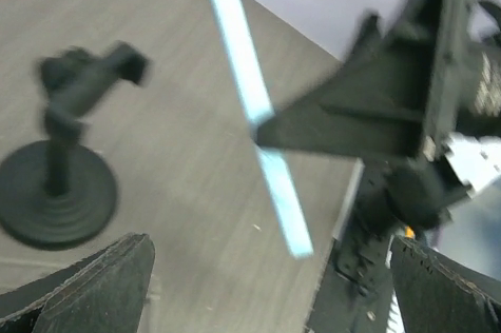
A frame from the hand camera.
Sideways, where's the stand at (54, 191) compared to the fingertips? 0.202 meters to the left.
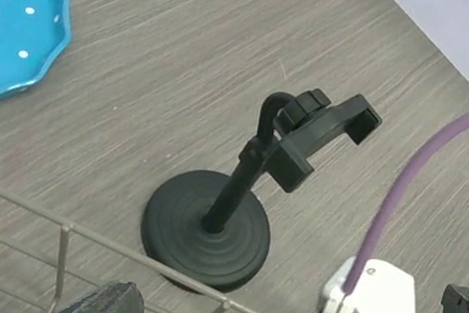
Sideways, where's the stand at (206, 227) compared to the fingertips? 0.074 meters to the left.
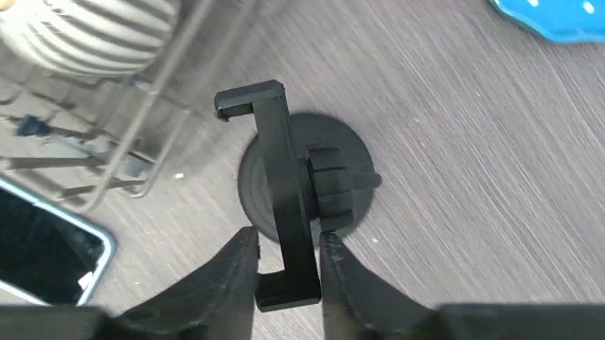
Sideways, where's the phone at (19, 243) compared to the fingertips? 0.218 meters to the left.
